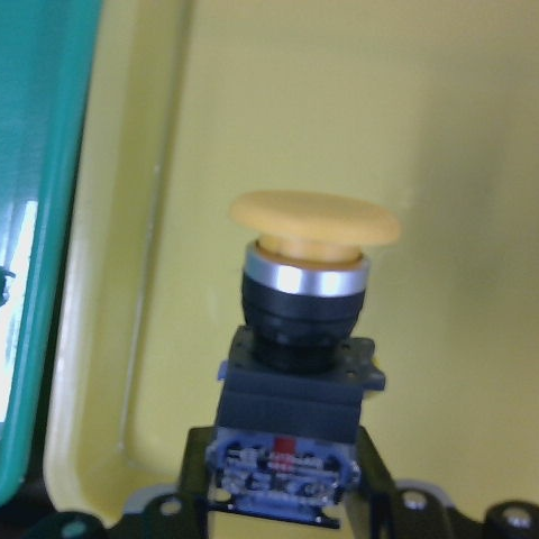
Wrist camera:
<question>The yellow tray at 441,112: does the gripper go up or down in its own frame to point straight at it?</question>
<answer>up</answer>
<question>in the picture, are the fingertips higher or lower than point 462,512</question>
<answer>higher</answer>
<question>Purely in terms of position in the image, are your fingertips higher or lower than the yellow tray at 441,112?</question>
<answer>lower</answer>
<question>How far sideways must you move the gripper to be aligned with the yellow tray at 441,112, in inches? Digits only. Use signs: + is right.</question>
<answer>2.8</answer>
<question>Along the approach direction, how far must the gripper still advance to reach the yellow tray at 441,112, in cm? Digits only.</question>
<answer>6.6</answer>
